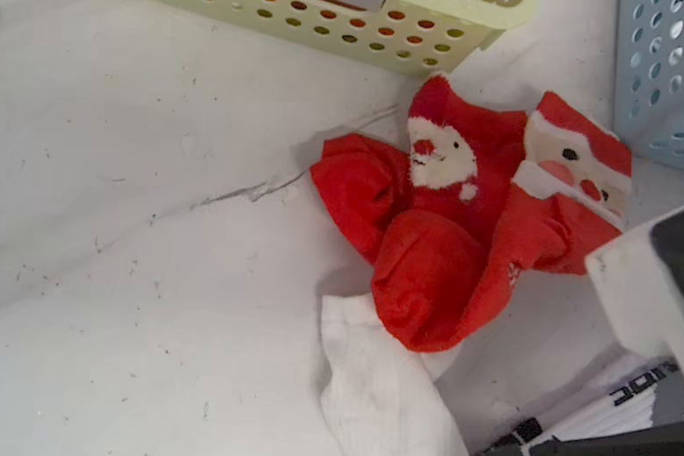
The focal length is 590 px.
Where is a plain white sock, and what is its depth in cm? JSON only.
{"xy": [391, 412], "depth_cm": 25.5}
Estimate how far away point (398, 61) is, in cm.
31.3
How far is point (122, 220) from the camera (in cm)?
27.6
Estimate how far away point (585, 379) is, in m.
0.309
